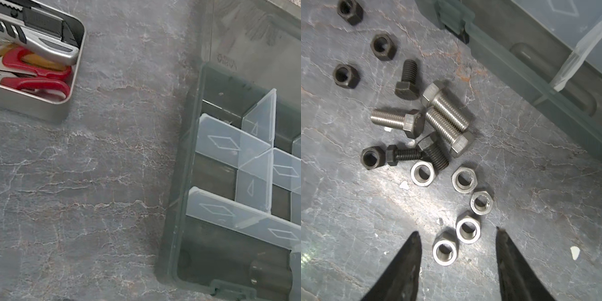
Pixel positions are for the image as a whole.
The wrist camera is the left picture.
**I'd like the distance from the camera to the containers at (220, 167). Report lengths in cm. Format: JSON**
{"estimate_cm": 31}

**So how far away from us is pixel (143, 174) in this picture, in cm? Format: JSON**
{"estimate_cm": 28}

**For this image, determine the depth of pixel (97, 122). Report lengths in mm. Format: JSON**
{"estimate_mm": 288}

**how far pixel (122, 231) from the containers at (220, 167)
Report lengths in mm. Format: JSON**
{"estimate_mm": 122}

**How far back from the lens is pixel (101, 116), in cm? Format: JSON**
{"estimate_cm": 29}

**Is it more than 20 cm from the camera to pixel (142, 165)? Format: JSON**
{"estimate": true}

